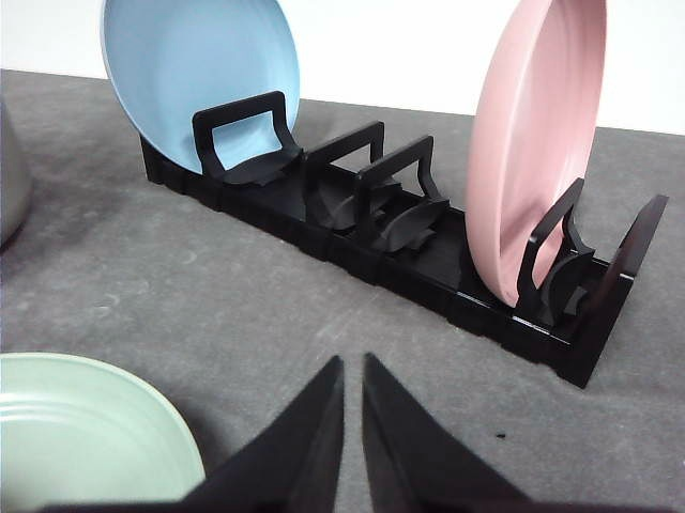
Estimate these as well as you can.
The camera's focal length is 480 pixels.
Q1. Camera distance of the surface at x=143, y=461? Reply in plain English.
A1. The range from the camera to the surface at x=143, y=461 is 21.0 cm.

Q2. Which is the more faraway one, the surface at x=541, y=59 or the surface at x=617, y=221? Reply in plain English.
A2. In this photo, of the surface at x=541, y=59 and the surface at x=617, y=221, the more distant one is the surface at x=617, y=221.

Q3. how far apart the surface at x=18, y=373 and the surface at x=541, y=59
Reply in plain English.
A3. Straight-line distance, the surface at x=18, y=373 to the surface at x=541, y=59: 34.5 cm.

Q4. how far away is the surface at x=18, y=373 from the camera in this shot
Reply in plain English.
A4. The camera is separated from the surface at x=18, y=373 by 23.1 cm.

